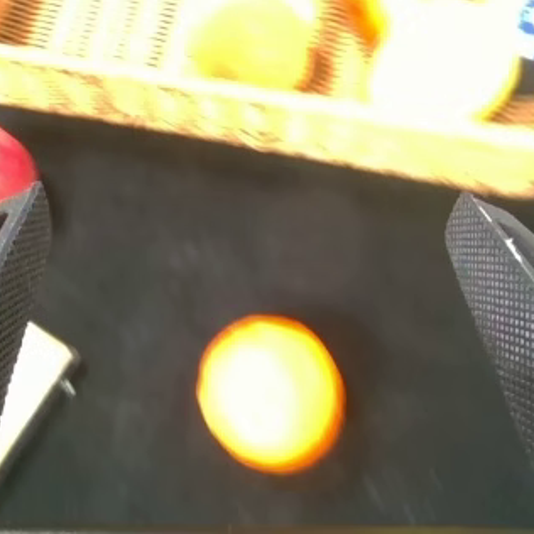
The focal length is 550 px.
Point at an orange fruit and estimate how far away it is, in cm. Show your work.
Location: (269, 387)
Edge pixels: (208, 426), (333, 363)
Apparent size = √((333 − 208)² + (426 − 363)²) = 140 px
True size ≈ 6.8 cm
Depth = focal length × true size ÷ apparent size = 550 × 6.8 ÷ 140 = 26.7 cm
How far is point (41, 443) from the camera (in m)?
0.320
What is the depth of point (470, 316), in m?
0.320
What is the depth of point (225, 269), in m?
0.342
